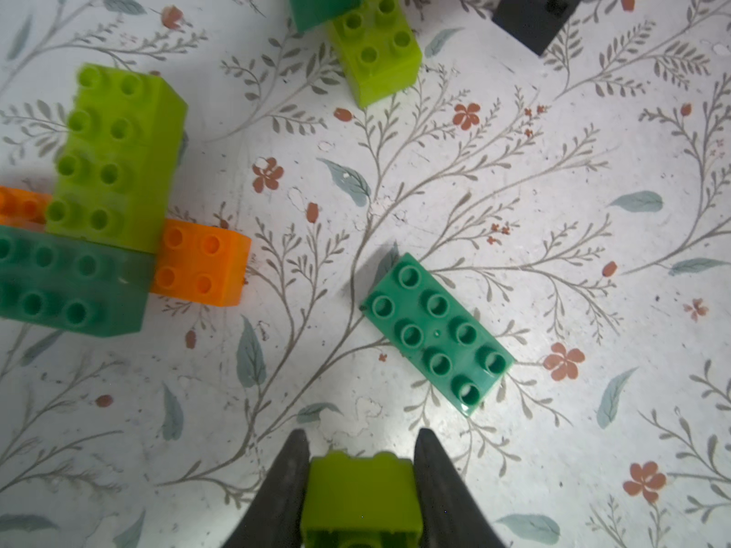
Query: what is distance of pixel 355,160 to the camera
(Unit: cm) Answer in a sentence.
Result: It's roughly 15.2 cm from the lens.
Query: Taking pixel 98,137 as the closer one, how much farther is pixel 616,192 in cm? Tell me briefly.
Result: Approximately 3.3 cm.
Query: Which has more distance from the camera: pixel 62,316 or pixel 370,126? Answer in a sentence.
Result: I think pixel 370,126.
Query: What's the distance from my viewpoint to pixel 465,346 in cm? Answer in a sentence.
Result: The depth is 12.6 cm.
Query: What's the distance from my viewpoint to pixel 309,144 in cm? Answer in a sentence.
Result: I'd estimate 15.3 cm.
